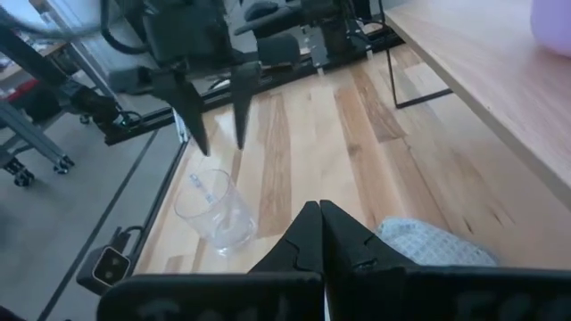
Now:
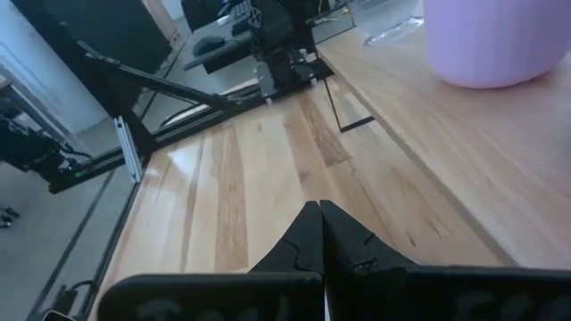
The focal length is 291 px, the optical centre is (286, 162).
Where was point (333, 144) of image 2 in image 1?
[387, 119]
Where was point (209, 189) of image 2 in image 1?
[254, 154]
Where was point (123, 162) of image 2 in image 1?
[172, 121]
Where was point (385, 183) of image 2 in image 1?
[443, 164]
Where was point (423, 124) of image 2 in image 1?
[516, 96]
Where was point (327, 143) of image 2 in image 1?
[381, 118]
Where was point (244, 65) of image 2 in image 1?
[296, 33]
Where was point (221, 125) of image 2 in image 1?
[269, 92]
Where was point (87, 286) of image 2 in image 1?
[138, 231]
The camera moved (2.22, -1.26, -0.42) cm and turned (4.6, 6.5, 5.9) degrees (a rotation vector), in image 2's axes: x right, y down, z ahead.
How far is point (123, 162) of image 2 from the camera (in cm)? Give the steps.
In image 1: (172, 121)
Lens distortion: small
Without the rotation = (172, 121) rotated by (-4.6, -6.5, -5.9) degrees = (130, 157)
Parallax in x = 130 - 123 = 7 px, too small to triangulate
Depth ≈ 69.5 cm
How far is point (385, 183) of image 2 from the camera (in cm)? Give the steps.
In image 1: (443, 164)
Lens distortion: small
Without the rotation = (443, 164) rotated by (-4.6, -6.5, -5.9) degrees = (404, 173)
Parallax in x = 404 - 385 = 19 px
Pixels from centre = 404 - 286 = 118 px
Depth = (focal length × move right - pixels from centre × move ahead) / parallax = (291 × 2.22 - 118 × (-0.42)) / 19 = (646.02 - (-49.56)) / 19 = 695.58 / 19 = 36.6 cm
